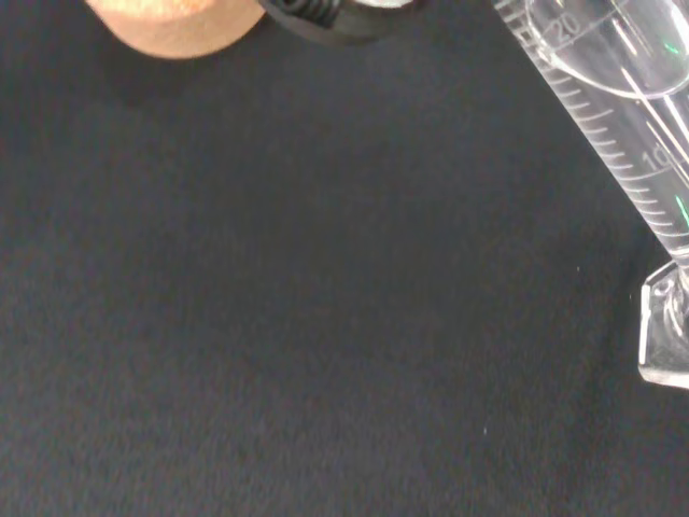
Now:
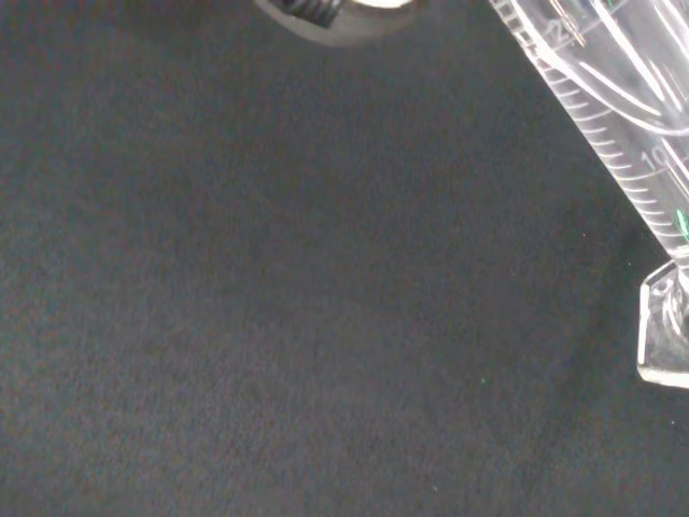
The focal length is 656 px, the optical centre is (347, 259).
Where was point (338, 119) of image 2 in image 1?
[318, 169]
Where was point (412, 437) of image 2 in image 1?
[413, 497]
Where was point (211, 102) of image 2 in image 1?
[193, 162]
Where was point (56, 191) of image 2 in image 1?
[42, 257]
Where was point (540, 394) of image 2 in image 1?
[549, 442]
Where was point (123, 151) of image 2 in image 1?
[107, 214]
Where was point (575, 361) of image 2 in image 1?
[582, 403]
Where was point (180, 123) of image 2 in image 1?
[163, 184]
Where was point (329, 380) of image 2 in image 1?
[320, 438]
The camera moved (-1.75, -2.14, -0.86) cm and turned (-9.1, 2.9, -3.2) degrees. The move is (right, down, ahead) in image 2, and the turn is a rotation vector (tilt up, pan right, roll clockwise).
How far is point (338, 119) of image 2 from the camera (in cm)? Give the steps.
In image 1: (318, 169)
Lens distortion: small
Corrected for the turn = (318, 169) rotated by (9.1, -2.9, 3.2) degrees = (291, 57)
Disparity in y = 57 − 119 = -62 px
Pixels from centre = 57 − 259 = -202 px
Depth = (focal length × move down − pixels from centre × move ahead) / disparity = (656 × (-2.14) − (-202) × (-0.86)) / (-62) = (-1403.84 − 173.72) / (-62) = -1577.56 / (-62) = 25.4 cm
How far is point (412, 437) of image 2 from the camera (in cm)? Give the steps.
In image 1: (413, 497)
Lens distortion: small
Corrected for the turn = (413, 497) rotated by (9.1, -2.9, 3.2) degrees = (368, 386)
Disparity in y = 386 − 437 = -51 px
Pixels from centre = 386 − 259 = 127 px
Depth = (focal length × move down − pixels from centre × move ahead) / disparity = (656 × (-2.14) − 127 × (-0.86)) / (-51) = (-1403.84 − (-109.22)) / (-51) = -1294.62 / (-51) = 25.4 cm
